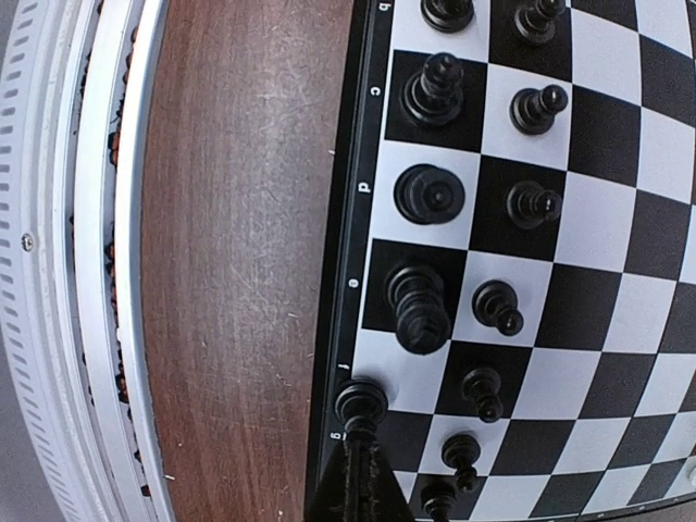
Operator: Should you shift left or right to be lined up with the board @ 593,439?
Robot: Right
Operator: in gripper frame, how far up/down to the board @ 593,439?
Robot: Down: 0.037 metres
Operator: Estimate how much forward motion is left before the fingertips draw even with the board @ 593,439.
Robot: 0.021 metres
